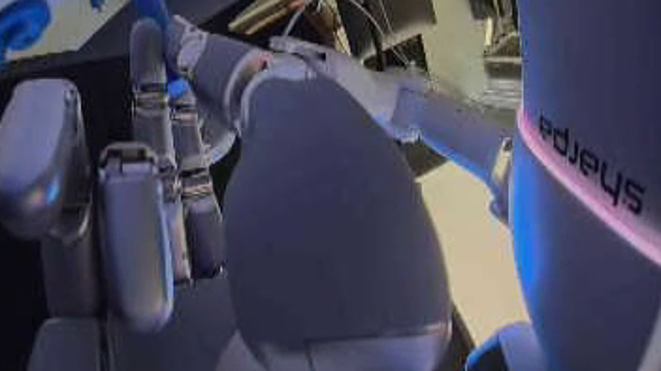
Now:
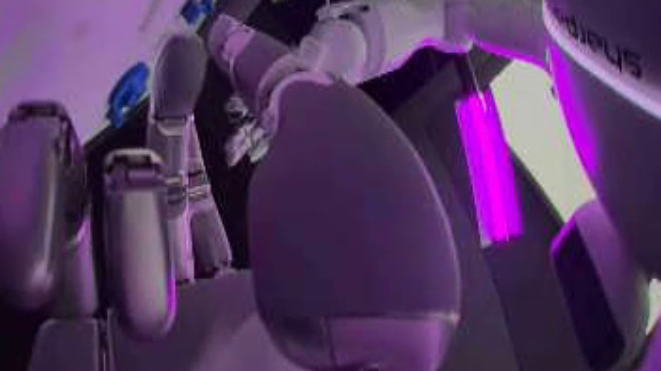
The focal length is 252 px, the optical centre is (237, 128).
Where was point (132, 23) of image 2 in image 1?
out of view
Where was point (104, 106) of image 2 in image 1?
out of view
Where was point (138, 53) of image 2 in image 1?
out of view
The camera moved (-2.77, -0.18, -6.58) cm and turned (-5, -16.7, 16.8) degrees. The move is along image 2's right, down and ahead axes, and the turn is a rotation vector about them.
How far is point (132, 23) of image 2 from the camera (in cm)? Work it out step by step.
In image 1: out of view, so can't triangulate
Estimated depth ≈ 20.5 cm
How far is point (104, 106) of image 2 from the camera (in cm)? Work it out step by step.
In image 1: out of view, so can't triangulate
Estimated depth ≈ 27.3 cm
